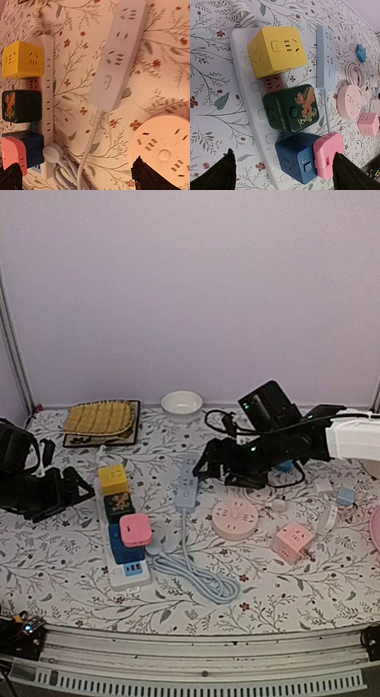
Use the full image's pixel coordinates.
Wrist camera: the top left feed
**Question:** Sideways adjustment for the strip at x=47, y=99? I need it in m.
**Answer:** Estimate: 0.054 m to the left.

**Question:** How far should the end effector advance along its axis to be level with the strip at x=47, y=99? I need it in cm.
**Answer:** Roughly 19.4 cm ahead of the tips.

